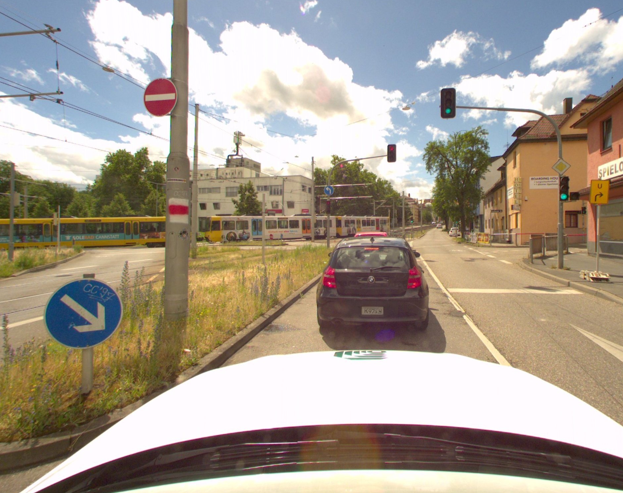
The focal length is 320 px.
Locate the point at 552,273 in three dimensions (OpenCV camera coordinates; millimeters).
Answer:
(7343, 823, 8894)

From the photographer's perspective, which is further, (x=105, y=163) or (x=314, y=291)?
(x=105, y=163)

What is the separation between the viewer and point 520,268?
11197 mm

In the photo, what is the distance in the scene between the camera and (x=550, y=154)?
906 inches

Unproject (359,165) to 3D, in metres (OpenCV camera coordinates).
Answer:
(12.16, -19.41, 76.58)

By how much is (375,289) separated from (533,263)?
34.0 feet

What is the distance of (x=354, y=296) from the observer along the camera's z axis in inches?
178

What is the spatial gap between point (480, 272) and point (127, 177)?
249 feet

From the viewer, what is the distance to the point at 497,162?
4387cm

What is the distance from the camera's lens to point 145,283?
1051cm

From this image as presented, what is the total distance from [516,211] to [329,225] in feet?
95.8

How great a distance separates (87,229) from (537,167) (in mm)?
44302

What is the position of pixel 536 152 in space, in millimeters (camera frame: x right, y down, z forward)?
(18250, -7460, 23332)

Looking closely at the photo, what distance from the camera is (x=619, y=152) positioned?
1091 cm

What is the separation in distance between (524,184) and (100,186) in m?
82.0

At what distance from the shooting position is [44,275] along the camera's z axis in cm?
1349

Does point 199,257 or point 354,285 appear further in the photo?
point 199,257

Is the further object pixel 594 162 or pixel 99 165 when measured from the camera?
pixel 99 165

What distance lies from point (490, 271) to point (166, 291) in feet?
32.6

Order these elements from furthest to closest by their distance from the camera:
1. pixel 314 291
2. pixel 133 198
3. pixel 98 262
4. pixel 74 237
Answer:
pixel 133 198 → pixel 74 237 → pixel 98 262 → pixel 314 291

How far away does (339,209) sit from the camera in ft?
233

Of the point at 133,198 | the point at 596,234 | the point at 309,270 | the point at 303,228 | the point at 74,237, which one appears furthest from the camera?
the point at 133,198

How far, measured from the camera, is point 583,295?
21.4 feet
